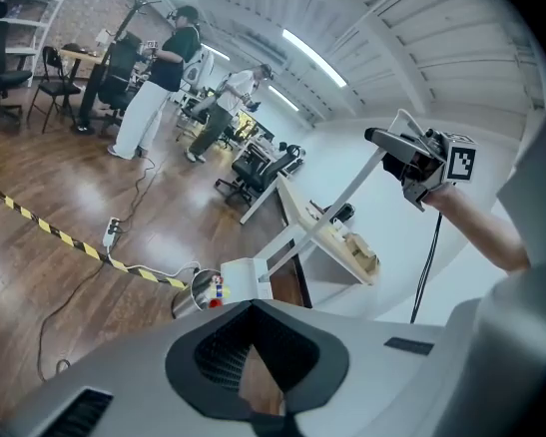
Estimate depth: the spot at (360, 314). [feet] A rough figure will do. Tell me briefly.
=> Looks like 3 feet.
distance camera the spot at (314, 157)
[feet] A rough figure will do. Tell me briefly.
=> Roughly 12 feet.
Which is at a greater distance from the camera, the spot at (201, 147) or the spot at (244, 255)? Tell me briefly.
=> My answer is the spot at (201, 147).
Need to know if the spot at (273, 107) is further from the camera than the spot at (379, 305). Answer yes or no.
=> Yes.
What's the range from the camera to the spot at (240, 120) (feet)? A rough figure will do. Tell me briefly.
=> 14 feet.
Distance from the spot at (201, 147) to the spot at (360, 314) (feet)? A rough figure will do. Tell me briefly.
=> Looks like 9 feet.
